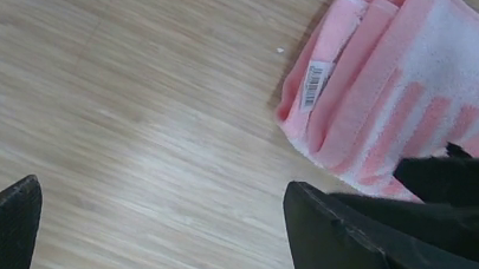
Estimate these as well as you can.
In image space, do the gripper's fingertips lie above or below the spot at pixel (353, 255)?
above
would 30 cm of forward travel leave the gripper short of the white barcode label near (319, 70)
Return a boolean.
false
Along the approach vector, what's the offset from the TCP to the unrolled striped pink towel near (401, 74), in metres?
0.137
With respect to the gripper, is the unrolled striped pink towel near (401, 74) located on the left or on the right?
right
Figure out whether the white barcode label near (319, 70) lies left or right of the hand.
right
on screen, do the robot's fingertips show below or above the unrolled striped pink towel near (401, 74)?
below
